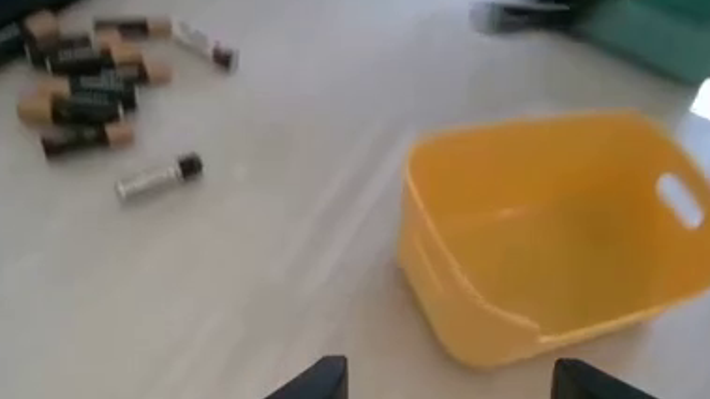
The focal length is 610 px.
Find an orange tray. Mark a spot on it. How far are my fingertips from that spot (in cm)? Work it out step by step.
Where the fingertips would meet: at (436, 387), depth ~ 11.0 cm
Orange tray: at (572, 259), depth ~ 31.6 cm
Ahead = object depth - fingertip depth = 31.6 - 11.0 = 20.6 cm
Right of the fingertips ~ 9.0 cm
Down from the fingertips ~ -3.1 cm
Total distance = sqrt(ahead**2 + right**2 + down**2) = sqrt(20.6**2 + 9.0**2 + (-3.1)**2) = 22.7 cm
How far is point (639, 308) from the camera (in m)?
0.30
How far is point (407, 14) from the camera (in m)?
0.44
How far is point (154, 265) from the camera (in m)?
0.28
